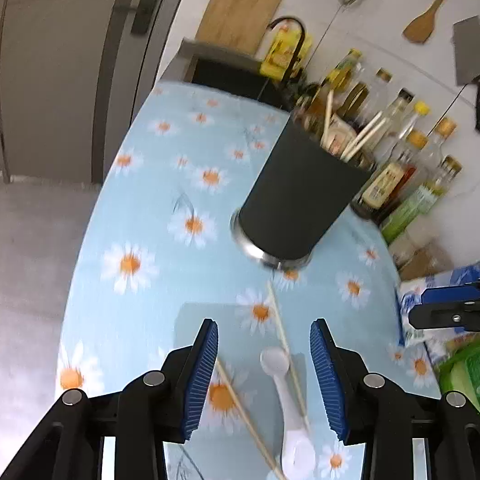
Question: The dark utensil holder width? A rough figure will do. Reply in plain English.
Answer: I'd estimate 10 cm.

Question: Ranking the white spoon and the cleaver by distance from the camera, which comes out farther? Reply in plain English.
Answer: My answer is the cleaver.

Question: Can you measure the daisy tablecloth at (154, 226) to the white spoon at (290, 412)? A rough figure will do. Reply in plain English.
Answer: Close to 25 cm.

